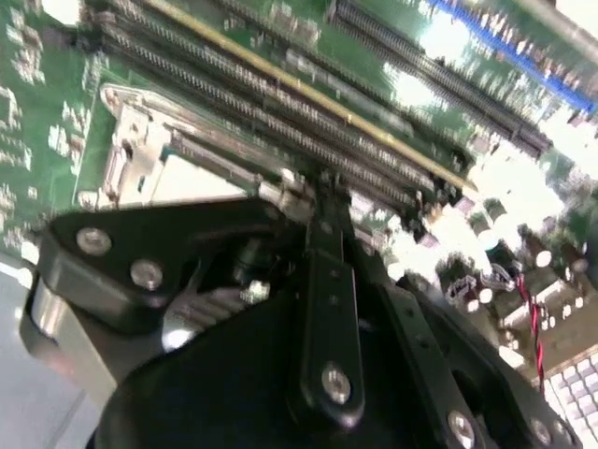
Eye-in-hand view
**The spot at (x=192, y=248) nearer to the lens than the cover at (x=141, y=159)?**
Yes

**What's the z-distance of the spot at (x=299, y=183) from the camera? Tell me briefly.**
I'd estimate 16 cm.

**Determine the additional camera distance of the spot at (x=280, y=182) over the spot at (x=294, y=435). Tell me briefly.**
Close to 10 cm.

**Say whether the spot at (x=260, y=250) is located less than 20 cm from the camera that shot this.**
Yes

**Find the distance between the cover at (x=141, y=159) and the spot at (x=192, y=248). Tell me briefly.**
Roughly 8 cm.

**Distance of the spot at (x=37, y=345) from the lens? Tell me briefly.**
Somewhere near 8 cm.

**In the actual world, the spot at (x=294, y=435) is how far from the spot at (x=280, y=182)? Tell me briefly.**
Straight line: 11 cm.

